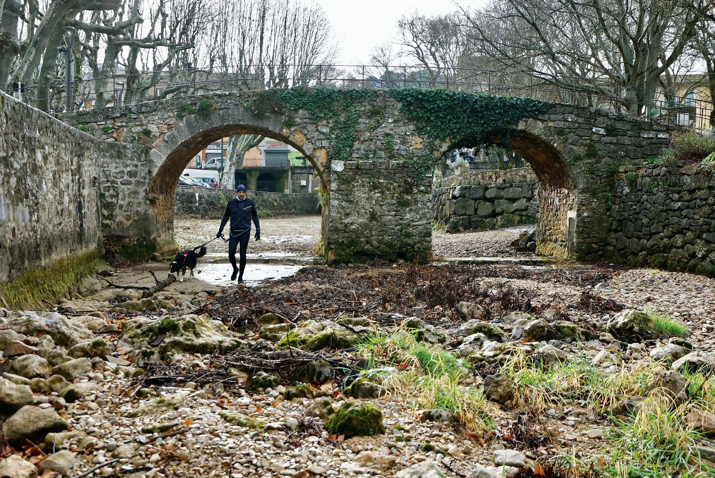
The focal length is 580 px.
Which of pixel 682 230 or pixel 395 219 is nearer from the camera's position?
pixel 682 230

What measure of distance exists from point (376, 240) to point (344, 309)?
6.18m

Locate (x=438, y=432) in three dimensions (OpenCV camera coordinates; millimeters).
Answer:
(461, 1096, 3329)

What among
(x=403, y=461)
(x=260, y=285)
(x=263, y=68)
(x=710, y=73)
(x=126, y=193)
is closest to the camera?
(x=403, y=461)

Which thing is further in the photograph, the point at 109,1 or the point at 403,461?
the point at 109,1

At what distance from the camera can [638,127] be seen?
13.6 meters

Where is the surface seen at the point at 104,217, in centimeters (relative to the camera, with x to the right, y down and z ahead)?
(-525, -45, 1203)

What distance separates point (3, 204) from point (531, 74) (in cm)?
1461

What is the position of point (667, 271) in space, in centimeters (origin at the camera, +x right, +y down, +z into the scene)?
(572, 60, 1081)

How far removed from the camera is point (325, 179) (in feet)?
42.9

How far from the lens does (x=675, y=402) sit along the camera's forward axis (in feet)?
12.5

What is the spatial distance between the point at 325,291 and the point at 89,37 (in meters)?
16.7

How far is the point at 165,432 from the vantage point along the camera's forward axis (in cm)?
302

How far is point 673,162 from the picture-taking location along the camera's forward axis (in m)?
11.1

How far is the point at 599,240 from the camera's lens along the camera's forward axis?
1368 cm

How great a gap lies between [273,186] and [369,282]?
35967mm

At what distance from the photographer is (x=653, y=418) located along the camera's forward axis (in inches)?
138

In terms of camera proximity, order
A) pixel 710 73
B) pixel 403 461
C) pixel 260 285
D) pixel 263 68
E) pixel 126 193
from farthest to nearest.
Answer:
pixel 263 68 > pixel 710 73 > pixel 126 193 > pixel 260 285 > pixel 403 461

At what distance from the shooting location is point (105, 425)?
307cm

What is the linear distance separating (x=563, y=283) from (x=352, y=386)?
721 centimetres

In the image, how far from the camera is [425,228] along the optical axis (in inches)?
511

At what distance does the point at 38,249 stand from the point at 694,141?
11532mm

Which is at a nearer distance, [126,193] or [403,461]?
[403,461]
